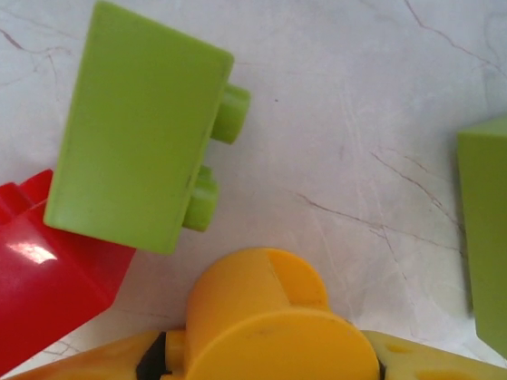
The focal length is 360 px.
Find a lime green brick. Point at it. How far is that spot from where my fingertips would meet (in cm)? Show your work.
Where the fingertips would meet: pixel (258, 349), depth ≈ 9.3 cm
Lime green brick: pixel (138, 127), depth ≈ 5.0 cm
Forward = object depth - fingertip depth = 5.0 - 9.3 = -4.3 cm
Right of the fingertips ≈ -1.7 cm
Down from the fingertips ≈ -4.7 cm
Straight-line distance = √(forward² + right² + down²) = √((-4.3)² + (-1.7)² + (-4.7)²) = 6.6 cm
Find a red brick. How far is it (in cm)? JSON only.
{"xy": [24, 277], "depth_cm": 5.2}
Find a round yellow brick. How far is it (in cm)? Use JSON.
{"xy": [274, 314], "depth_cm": 6.1}
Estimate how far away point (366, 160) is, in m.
0.090
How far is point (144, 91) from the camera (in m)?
0.049
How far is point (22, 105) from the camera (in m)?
0.074
